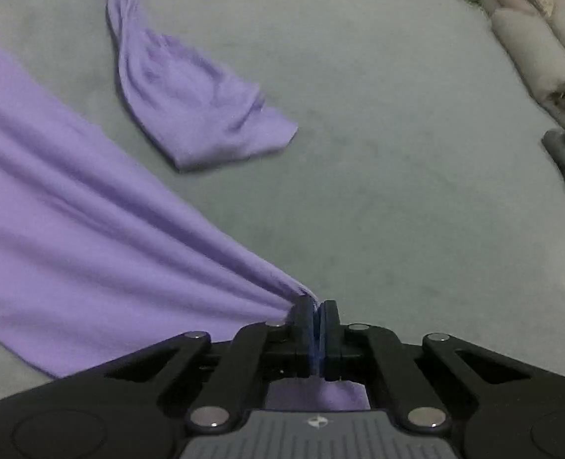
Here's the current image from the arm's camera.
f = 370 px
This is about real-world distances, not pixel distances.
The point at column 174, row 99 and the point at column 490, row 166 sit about 31.7 cm from each other.
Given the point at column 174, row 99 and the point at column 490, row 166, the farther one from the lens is the point at column 490, row 166.
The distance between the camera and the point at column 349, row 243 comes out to 20.8 cm.
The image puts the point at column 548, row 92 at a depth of 62.3 cm.
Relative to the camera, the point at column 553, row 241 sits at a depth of 32.4 cm.
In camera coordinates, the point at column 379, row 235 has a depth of 22.0 cm.
